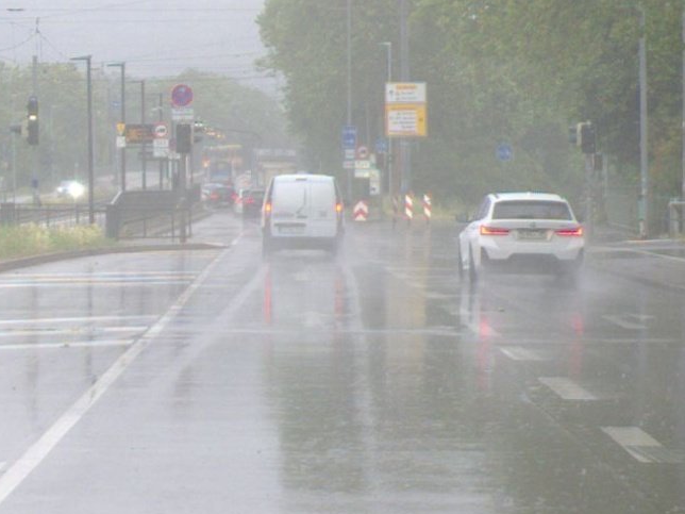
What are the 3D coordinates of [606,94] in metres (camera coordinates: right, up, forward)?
(1.35, 0.83, 18.59)

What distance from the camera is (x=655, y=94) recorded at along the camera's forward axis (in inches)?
733

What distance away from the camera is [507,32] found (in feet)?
61.1

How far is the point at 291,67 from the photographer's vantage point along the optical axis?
18.7 meters

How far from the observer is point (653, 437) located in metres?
18.5

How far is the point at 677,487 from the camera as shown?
60.9 feet

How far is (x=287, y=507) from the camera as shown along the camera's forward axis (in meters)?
18.5

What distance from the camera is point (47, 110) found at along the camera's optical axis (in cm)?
1866

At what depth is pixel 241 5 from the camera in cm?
1865

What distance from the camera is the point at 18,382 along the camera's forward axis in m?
18.9
